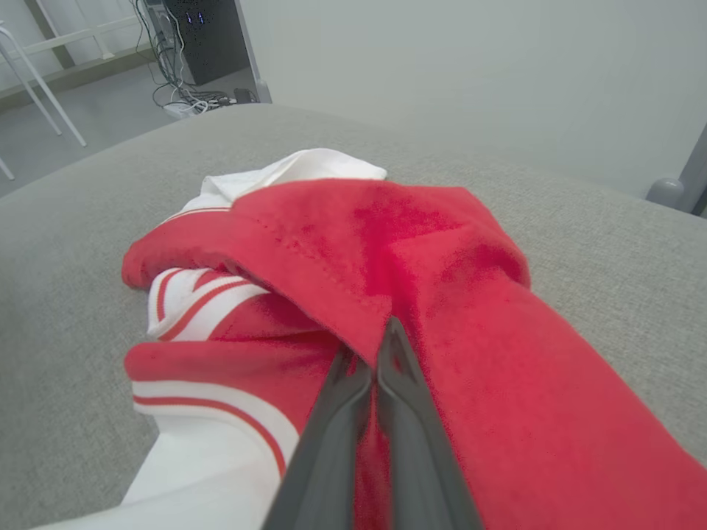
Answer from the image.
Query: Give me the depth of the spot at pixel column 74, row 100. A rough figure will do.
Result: Relative to the camera, the spot at pixel column 74, row 100 sits at a depth of 241 centimetres.
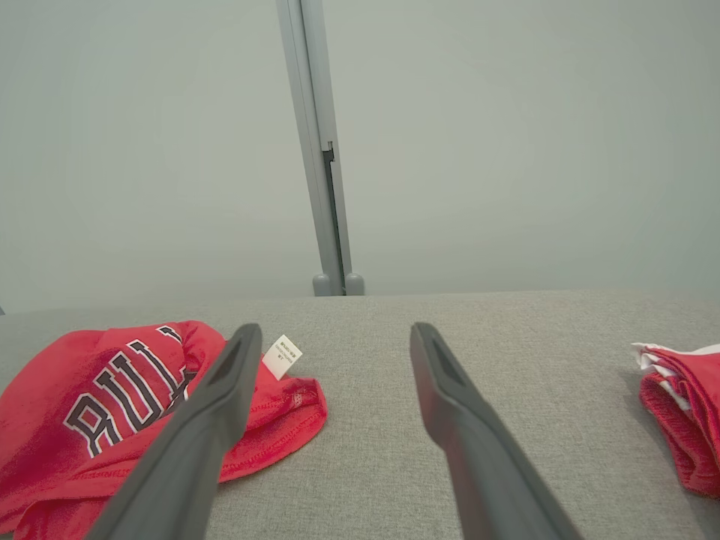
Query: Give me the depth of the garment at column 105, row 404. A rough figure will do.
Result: Relative to the camera, the garment at column 105, row 404 sits at a depth of 24 centimetres.
